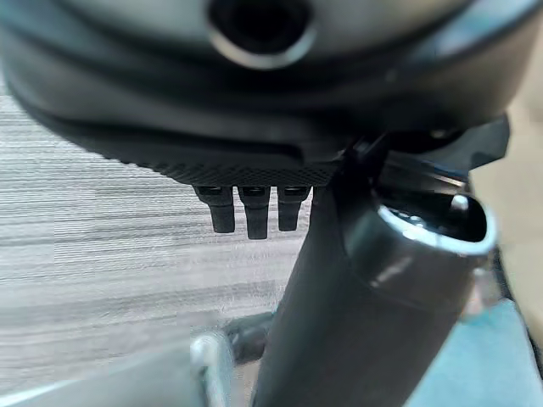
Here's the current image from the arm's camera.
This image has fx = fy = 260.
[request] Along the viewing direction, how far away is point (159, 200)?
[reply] 50.1 centimeters.
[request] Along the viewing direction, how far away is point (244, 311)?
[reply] 47.9 centimeters.
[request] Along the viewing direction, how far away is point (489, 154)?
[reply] 6.3 centimeters.
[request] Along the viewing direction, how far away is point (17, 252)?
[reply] 45.4 centimeters.
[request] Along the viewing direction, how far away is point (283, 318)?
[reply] 8.7 centimeters.
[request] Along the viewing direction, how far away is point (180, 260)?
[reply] 48.3 centimeters.
